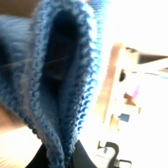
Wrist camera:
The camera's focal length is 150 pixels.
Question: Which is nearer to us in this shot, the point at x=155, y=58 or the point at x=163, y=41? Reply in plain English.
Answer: Of the point at x=155, y=58 and the point at x=163, y=41, the camera is closer to the point at x=163, y=41.

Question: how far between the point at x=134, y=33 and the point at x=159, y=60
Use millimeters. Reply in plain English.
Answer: The distance from the point at x=134, y=33 to the point at x=159, y=60 is 470 mm.

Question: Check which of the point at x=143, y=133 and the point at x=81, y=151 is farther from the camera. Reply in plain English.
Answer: Of the pair the point at x=143, y=133 and the point at x=81, y=151, the one farther out is the point at x=143, y=133.

